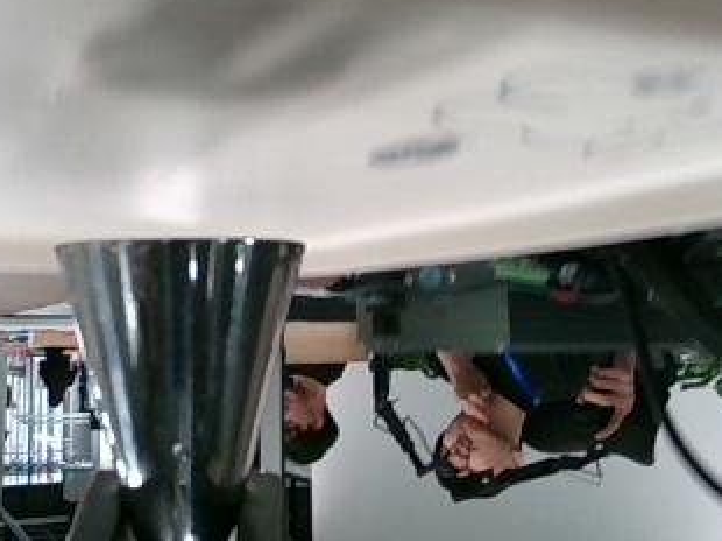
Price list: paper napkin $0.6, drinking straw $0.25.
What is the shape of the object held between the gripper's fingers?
The object has a tapered, cone-like shape that is wider at its open rim and narrower near the gripper.
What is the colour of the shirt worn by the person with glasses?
The shirt is black.
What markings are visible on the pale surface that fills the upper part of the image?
The surface bears faint, dark, blurry smudges and lines.
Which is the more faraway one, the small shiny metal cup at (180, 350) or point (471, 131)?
point (471, 131)
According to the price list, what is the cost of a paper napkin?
A paper napkin costs $0.6.
